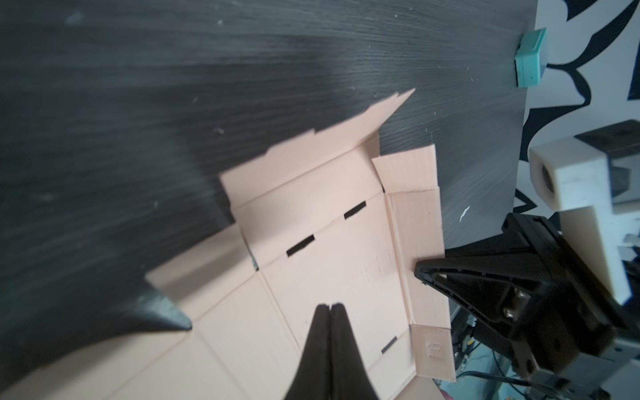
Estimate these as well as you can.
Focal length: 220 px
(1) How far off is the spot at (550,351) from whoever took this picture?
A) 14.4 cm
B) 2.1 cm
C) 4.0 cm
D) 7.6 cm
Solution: A
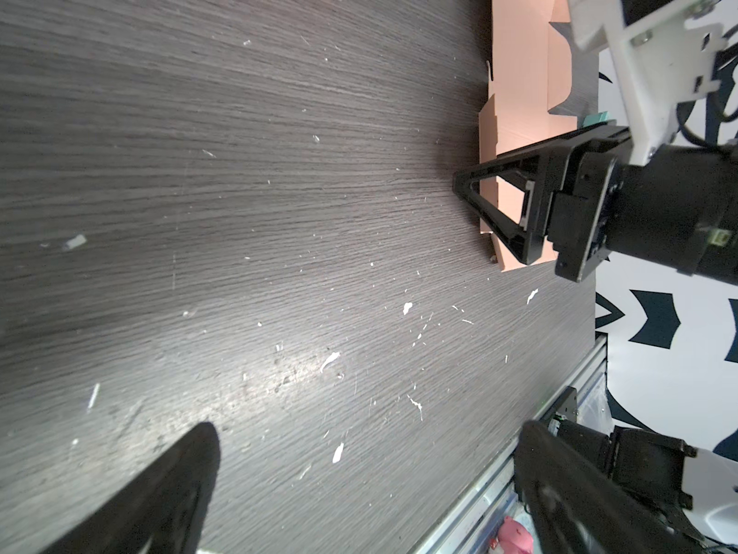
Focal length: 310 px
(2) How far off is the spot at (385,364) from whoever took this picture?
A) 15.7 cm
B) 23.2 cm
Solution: B
